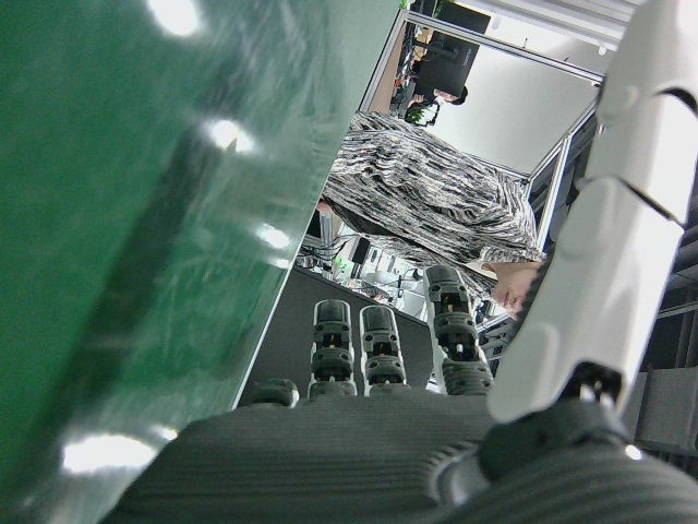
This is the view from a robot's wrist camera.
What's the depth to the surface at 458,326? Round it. Maybe 8 inches.
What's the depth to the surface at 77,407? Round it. Maybe 4 inches.
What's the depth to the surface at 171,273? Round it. Maybe 5 inches.
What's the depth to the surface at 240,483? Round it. Maybe 3 inches.
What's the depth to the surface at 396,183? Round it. Maybe 54 inches.
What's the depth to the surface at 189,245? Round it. Maybe 5 inches.
